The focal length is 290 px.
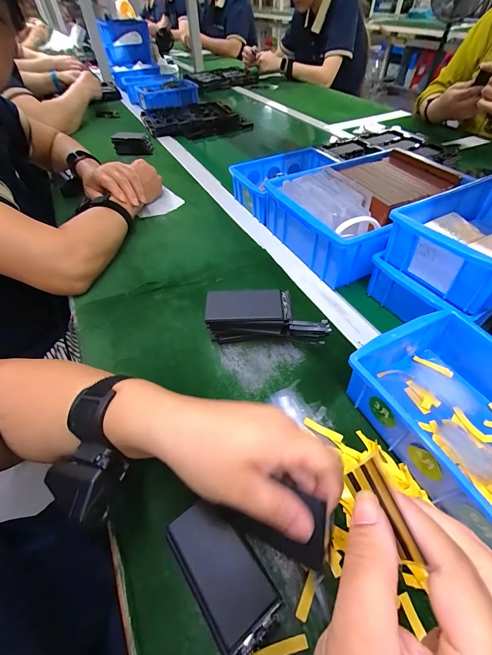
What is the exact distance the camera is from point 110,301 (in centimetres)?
40.8

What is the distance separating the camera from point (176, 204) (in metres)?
0.59

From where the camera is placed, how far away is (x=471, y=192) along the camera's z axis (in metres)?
0.37

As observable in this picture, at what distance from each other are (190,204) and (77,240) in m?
0.27

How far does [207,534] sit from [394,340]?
0.759ft

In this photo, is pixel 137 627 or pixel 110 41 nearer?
pixel 137 627

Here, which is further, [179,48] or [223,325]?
[179,48]

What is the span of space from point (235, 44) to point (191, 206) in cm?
210.7

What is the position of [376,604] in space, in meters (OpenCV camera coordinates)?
(0.048, 0.102, 0.107)

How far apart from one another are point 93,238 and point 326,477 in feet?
1.37

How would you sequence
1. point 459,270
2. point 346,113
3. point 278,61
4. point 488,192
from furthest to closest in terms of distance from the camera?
point 278,61, point 346,113, point 488,192, point 459,270

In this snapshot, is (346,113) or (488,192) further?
(346,113)

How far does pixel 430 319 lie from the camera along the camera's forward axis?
28.8 cm

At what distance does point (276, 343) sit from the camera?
1.158 ft

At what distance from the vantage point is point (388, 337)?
27.7 centimetres

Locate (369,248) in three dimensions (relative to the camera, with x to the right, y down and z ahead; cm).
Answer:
(15.7, -10.1, 37.2)

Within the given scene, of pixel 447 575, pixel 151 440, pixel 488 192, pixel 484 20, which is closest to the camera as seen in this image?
pixel 447 575

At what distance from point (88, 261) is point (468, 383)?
0.48 meters

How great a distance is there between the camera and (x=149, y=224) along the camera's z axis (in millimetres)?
552

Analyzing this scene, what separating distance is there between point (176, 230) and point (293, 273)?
0.806 ft

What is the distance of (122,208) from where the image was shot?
493 millimetres

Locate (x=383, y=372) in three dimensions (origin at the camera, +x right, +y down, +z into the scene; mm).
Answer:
(148, 49, 315)

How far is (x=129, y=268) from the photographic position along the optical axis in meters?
0.45
